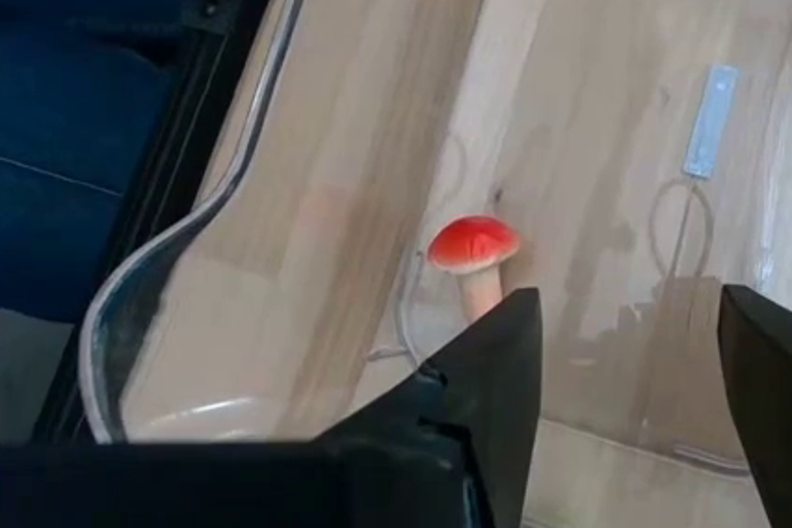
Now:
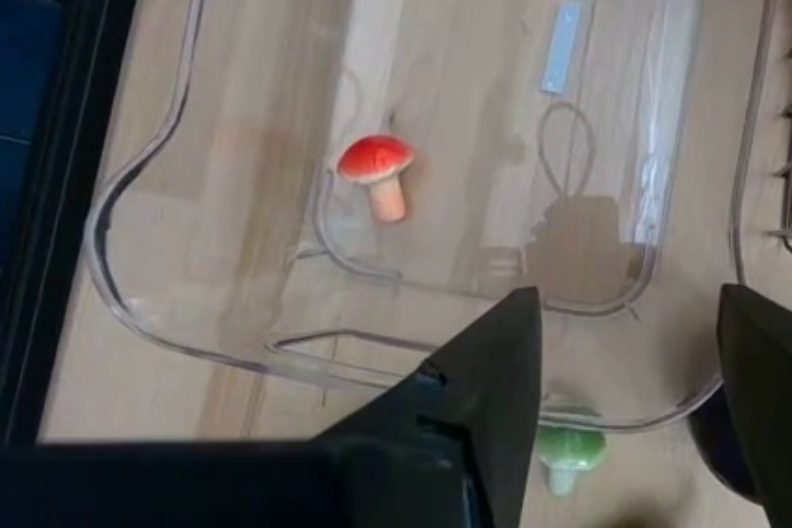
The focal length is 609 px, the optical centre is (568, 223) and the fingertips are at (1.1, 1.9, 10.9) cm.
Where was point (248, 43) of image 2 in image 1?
[349, 106]
